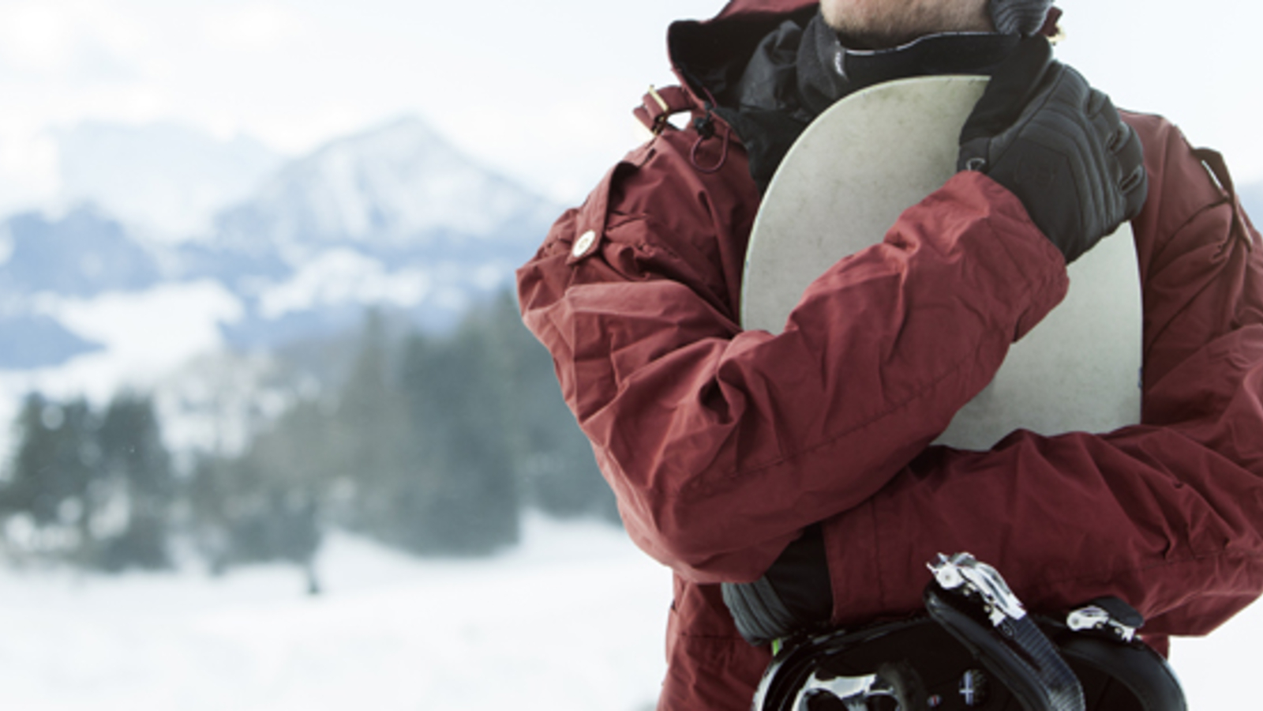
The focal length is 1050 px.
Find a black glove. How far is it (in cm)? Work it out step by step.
Position in the image: (1056, 149)
Opposite edges: (998, 69), (1117, 228)
Size in the image = √((1117 − 998)² + (228 − 69)²) = 199 px
Physical size ≈ 14.0 cm
Distance = focal length × physical size ÷ size in the image = 1050 × 14.0 ÷ 199 = 73.9 cm
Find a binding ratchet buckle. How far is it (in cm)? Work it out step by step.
Position in the image: (978, 586)
Opposite edges: (938, 558), (1025, 616)
Size in the image = √((1025 − 938)² + (616 − 558)²) = 105 px
Physical size ≈ 6.7 cm
Distance = focal length × physical size ÷ size in the image = 1050 × 6.7 ÷ 105 = 67.0 cm
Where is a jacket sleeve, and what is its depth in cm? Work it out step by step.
Position in the image: (768, 395)
Opposite edges: (564, 387), (1064, 292)
Size in the image = √((1064 − 564)² + (387 − 292)²) = 509 px
Physical size ≈ 33.6 cm
Distance = focal length × physical size ÷ size in the image = 1050 × 33.6 ÷ 509 = 69.3 cm
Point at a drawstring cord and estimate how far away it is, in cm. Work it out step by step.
Position in the image: (707, 134)
Opposite edges: (709, 90), (709, 174)
Size in the image = 174 − 90 = 84 px
Physical size ≈ 7.3 cm
Distance = focal length × physical size ÷ size in the image = 1050 × 7.3 ÷ 84 = 91.2 cm
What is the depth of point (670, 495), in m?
0.68
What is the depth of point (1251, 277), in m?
0.84
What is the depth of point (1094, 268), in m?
0.85
